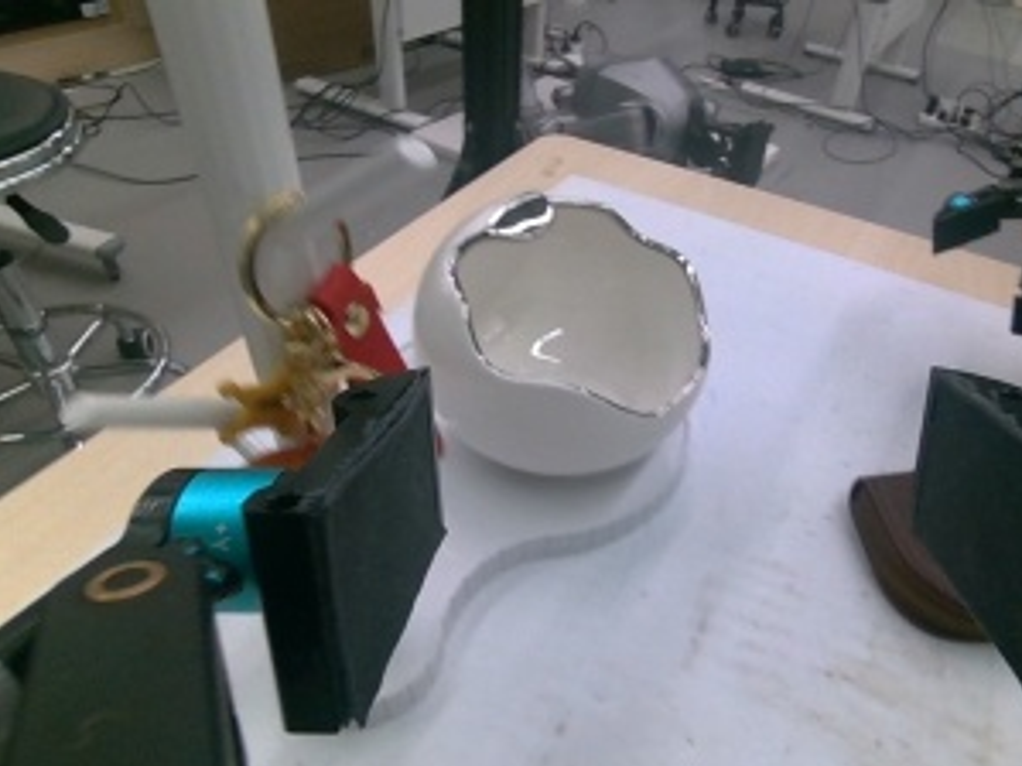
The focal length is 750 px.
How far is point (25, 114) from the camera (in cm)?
86.1
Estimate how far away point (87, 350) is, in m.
1.24
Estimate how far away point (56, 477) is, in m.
0.35
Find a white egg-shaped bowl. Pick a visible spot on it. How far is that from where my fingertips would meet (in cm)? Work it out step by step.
Where the fingertips would meet: at (675, 460), depth ≈ 11.4 cm
White egg-shaped bowl: at (565, 347), depth ≈ 37.6 cm
Forward = object depth - fingertip depth = 37.6 - 11.4 = 26.2 cm
Right of the fingertips ≈ -3.3 cm
Down from the fingertips ≈ -4.0 cm
Distance = √(forward² + right² + down²) = √(26.2² + (-3.3)² + (-4.0)²) = 26.7 cm
